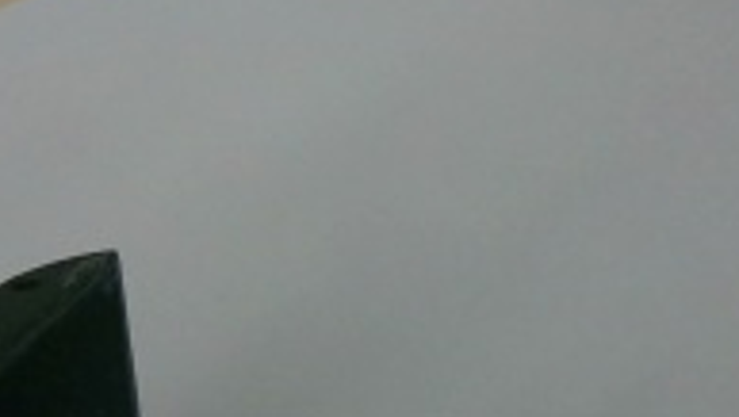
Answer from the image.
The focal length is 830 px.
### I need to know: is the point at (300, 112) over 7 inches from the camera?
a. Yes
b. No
a. Yes

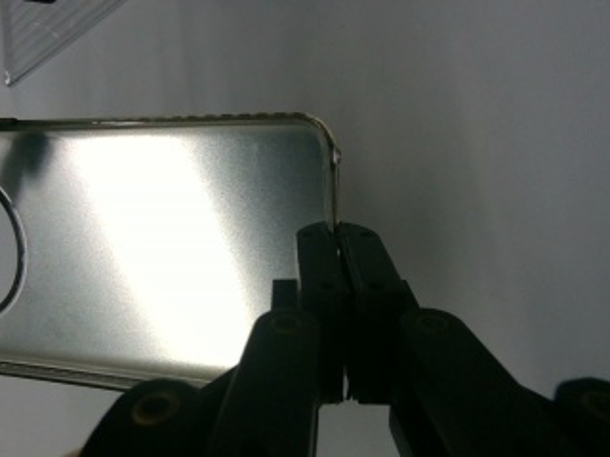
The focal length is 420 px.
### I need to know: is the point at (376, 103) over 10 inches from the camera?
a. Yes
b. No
b. No

